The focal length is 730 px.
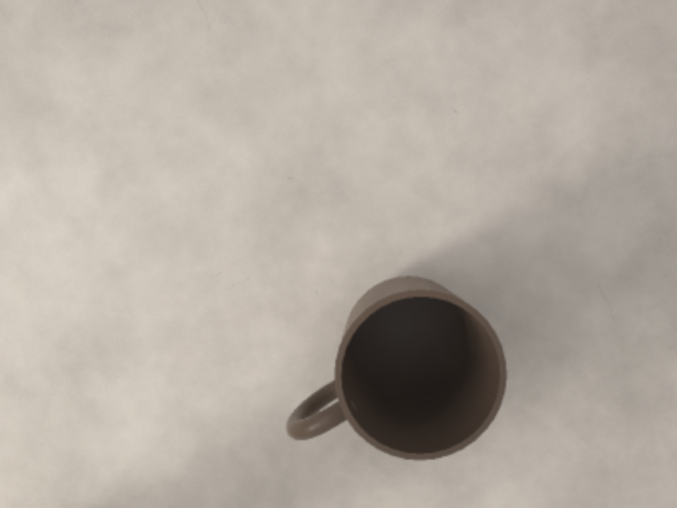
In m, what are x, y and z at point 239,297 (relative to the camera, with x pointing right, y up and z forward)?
(-0.058, -0.026, 0.437)

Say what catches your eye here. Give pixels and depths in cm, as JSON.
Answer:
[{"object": "mug", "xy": [410, 373], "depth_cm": 42.9}]

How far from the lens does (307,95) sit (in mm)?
432

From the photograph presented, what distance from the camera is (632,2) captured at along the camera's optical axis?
422 mm

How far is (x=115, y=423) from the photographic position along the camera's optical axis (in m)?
0.442

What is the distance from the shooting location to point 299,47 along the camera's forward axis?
1.417 ft

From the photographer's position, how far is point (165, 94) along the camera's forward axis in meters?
0.436

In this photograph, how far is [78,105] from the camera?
1.439 feet

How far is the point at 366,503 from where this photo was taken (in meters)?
0.436

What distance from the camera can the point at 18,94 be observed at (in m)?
0.440
